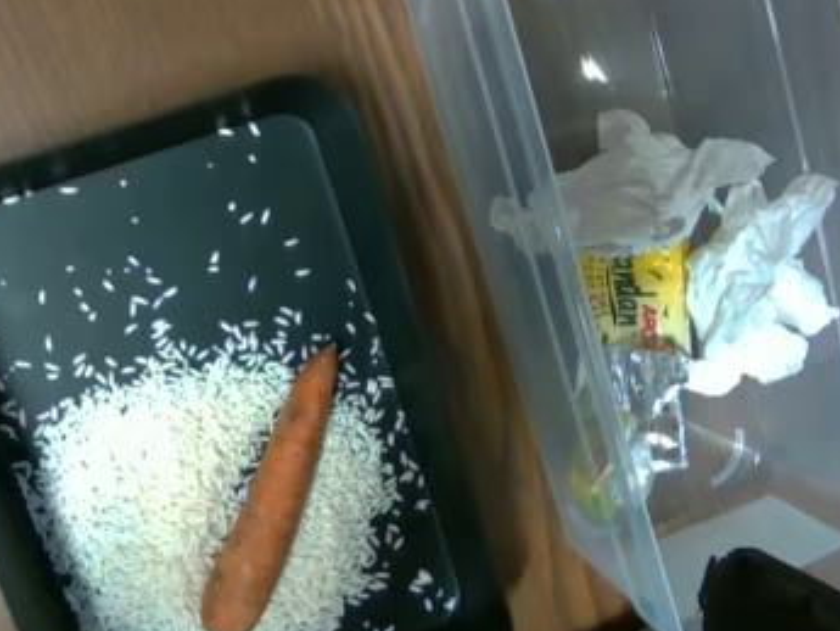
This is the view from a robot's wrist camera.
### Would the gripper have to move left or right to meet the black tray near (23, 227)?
Should be left.

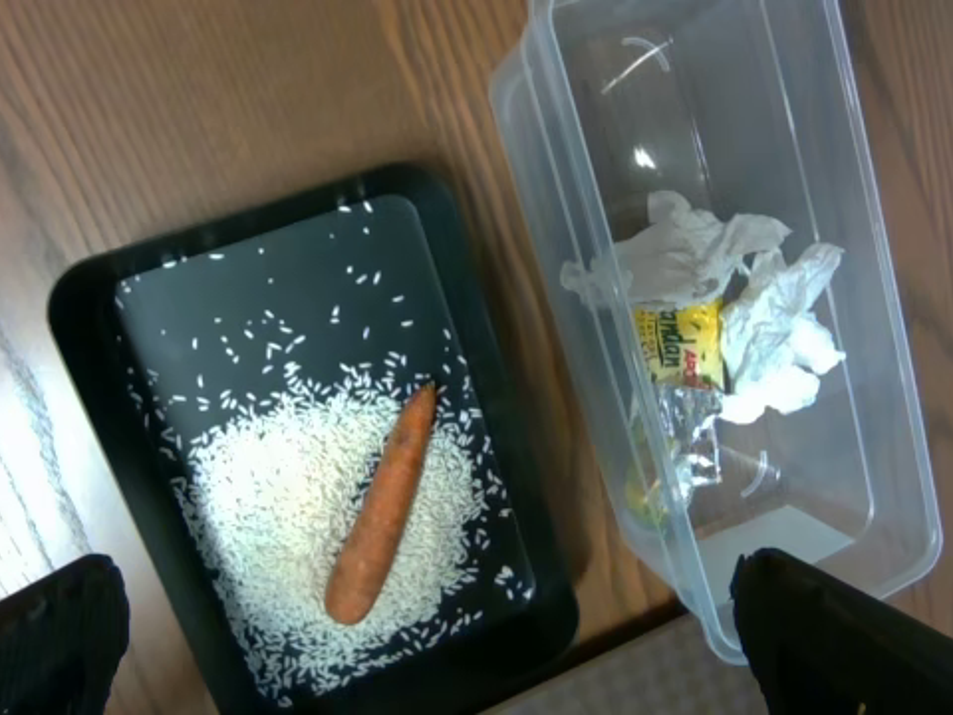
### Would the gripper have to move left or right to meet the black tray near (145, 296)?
Should be left.

